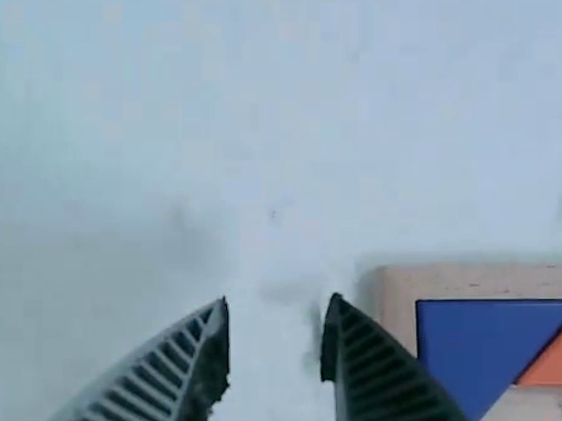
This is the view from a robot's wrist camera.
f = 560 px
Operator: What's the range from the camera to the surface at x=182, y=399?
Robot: 0.096 meters
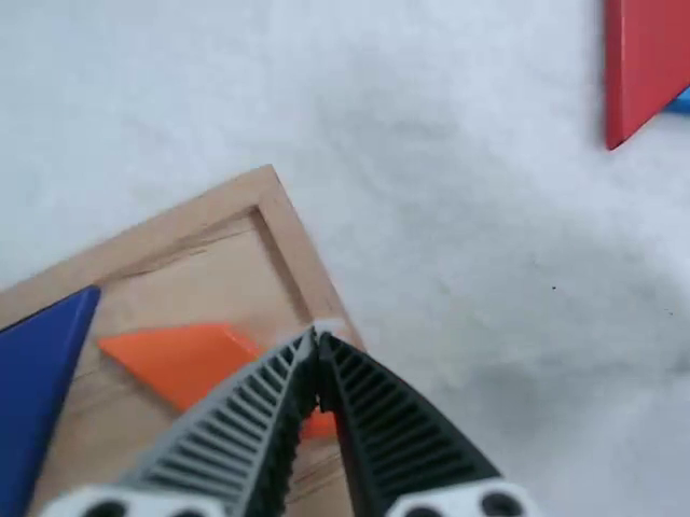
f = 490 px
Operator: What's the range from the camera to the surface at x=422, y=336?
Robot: 0.165 meters
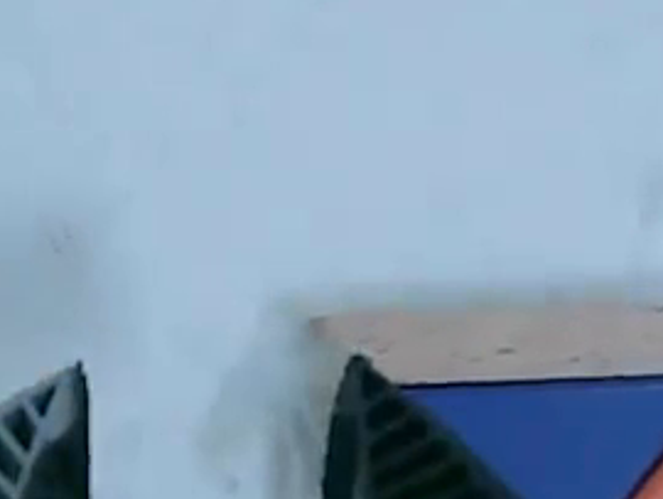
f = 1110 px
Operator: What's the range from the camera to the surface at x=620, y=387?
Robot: 0.170 meters
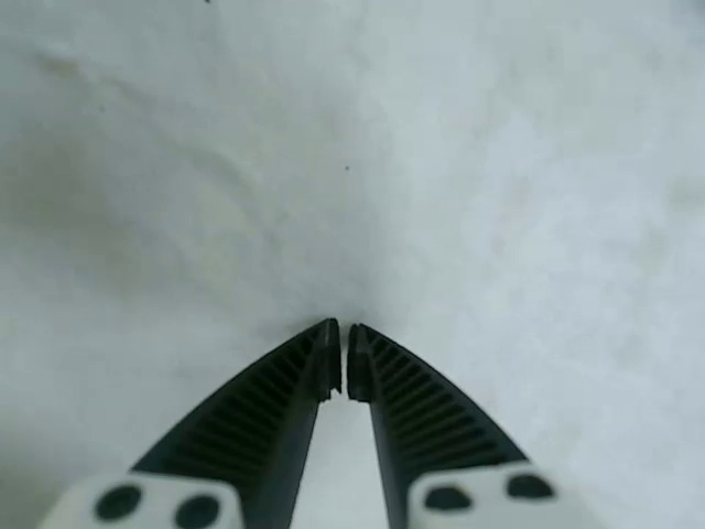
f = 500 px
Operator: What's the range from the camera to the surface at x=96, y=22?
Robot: 0.100 meters
